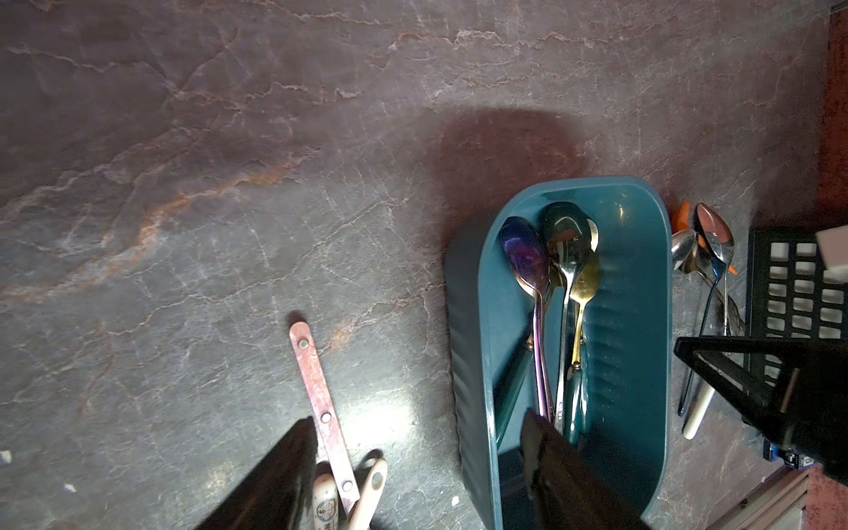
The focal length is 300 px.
Measured from the camera, the storage box near (643, 299) is 9.0 inches away.
Lining my fingers up with the storage box near (643, 299) takes a sideways move of 6.8 inches right.
